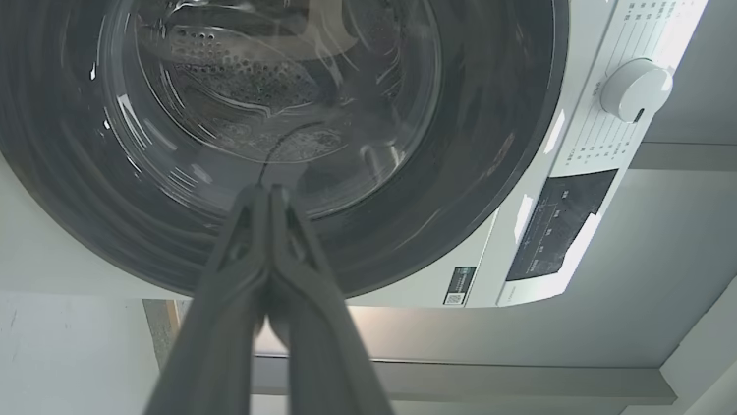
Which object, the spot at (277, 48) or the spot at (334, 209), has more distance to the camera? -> spot at (334, 209)
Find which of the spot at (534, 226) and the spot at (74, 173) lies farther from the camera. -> spot at (534, 226)
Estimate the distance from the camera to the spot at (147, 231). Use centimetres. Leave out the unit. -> 46.8
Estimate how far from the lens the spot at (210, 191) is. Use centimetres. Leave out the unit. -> 49.0
